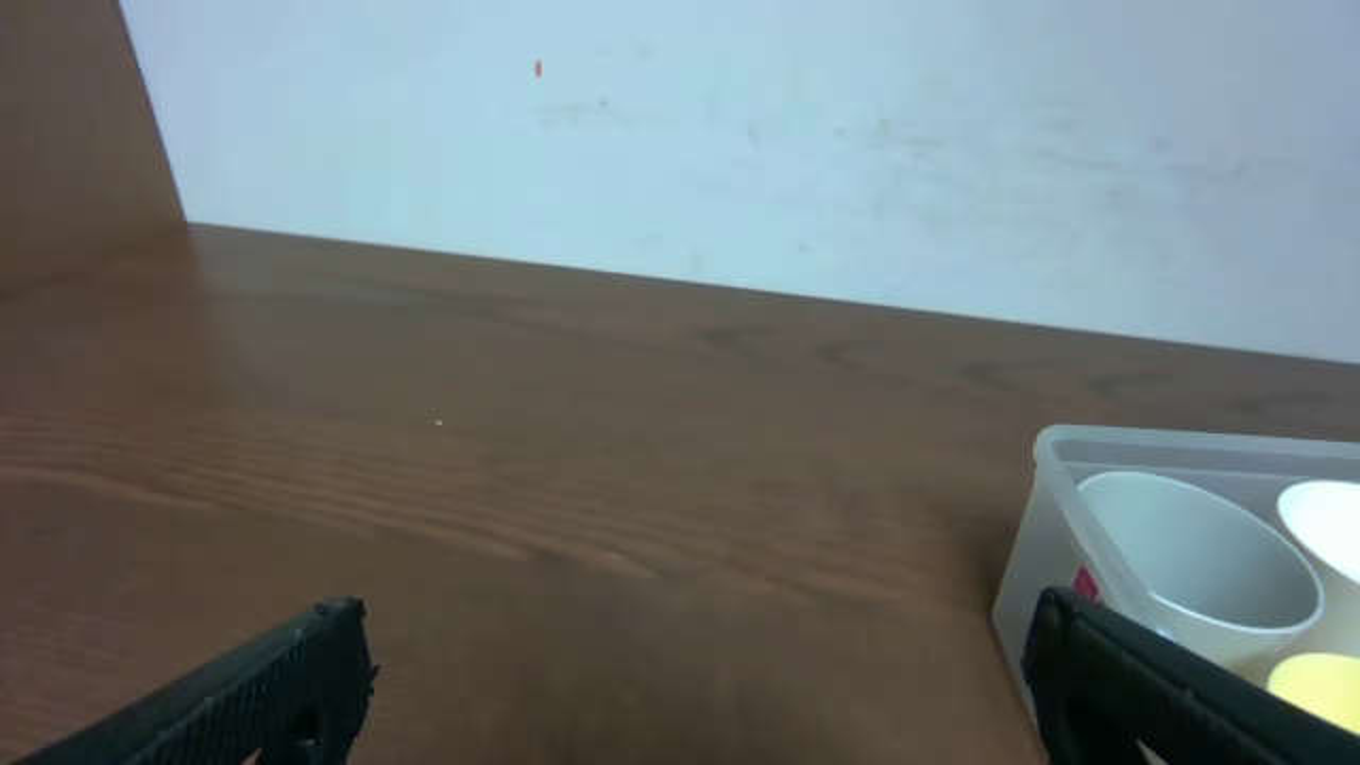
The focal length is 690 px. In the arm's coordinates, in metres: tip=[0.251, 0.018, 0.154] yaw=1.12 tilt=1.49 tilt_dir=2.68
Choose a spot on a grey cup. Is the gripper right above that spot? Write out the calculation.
Grey cup: pixel (1191, 564)
Spot straight below the gripper: below the image
Gap right in the image ≈ 0.206 m
Gap up in the image ≈ 0.127 m
Image right, in the arm's axes = (cos(yaw), sin(yaw)) = (cos(1.12), sin(1.12)) = (0.436, 0.900)
Image up, in the arm's axes = (-sin(yaw), cos(yaw)) = (-0.900, 0.436)
Move = gap right · image right + gap up · image up = 0.206 · (0.436, 0.900) + 0.127 · (-0.900, 0.436) = (-0.024, 0.241) m
Target = tip + move = (0.251, 0.018) + (-0.024, 0.241) = (0.227, 0.259) m
Length of the move = √((-0.024)² + 0.241²) = 0.242 m
Lined up (within 0.02 m)? 0.242 ≥ 0.02, so no
